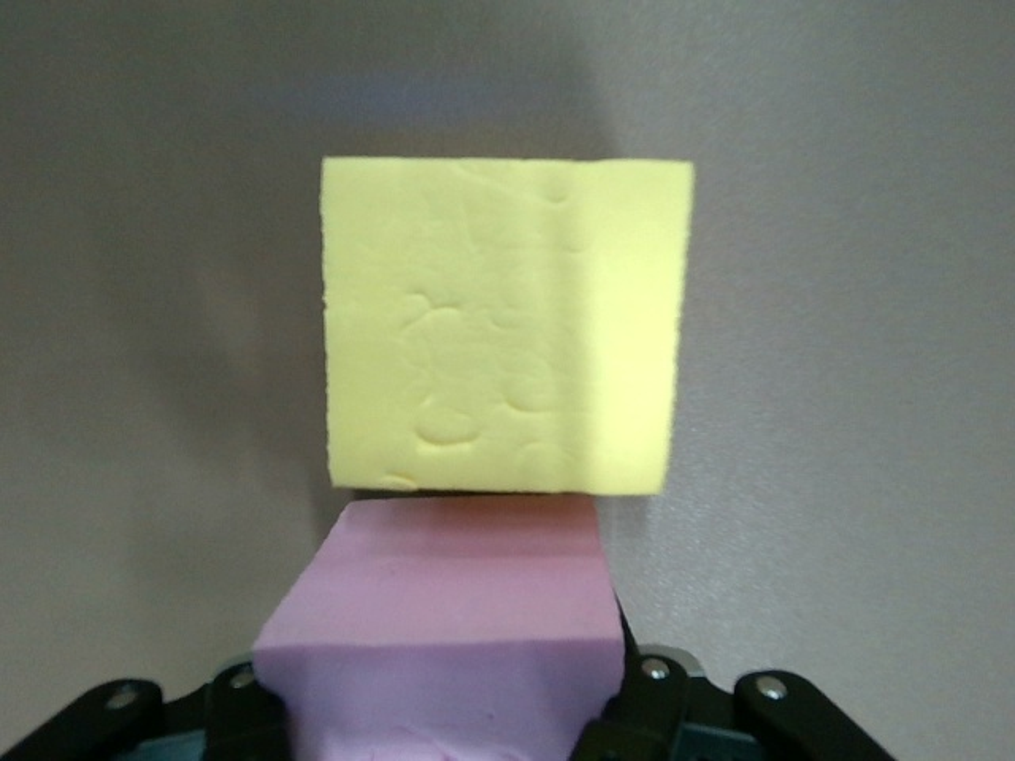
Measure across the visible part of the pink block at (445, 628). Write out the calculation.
Real size ~ 6.0 cm
Edges: (264, 628), (622, 628)
Size in pixels = 622 - 264 = 358 px
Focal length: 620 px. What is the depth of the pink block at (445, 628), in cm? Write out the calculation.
Depth = focal length * real size / size in pixels = 620 * 6.0 / 358 = 10.4 cm
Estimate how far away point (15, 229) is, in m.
0.17
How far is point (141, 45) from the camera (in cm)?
15.8
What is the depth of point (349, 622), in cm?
10.2
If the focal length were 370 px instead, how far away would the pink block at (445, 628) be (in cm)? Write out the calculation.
Depth = focal length * real size / size in pixels = 370 * 6.0 / 358 = 6.2 cm
